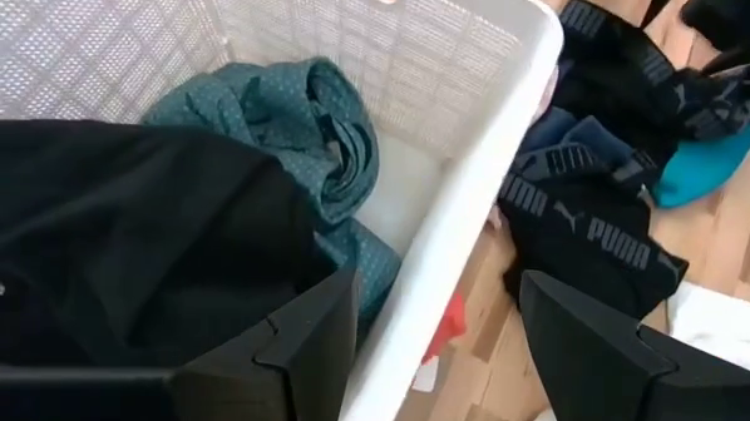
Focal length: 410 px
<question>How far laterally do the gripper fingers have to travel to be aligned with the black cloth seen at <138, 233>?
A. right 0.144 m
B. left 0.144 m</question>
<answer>B. left 0.144 m</answer>
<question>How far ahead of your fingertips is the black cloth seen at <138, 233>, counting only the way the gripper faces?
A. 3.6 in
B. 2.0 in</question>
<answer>A. 3.6 in</answer>
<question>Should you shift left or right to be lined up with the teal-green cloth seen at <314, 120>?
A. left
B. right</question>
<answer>A. left</answer>
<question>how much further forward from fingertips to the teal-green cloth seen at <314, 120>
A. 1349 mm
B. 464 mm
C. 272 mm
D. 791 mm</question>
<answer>C. 272 mm</answer>
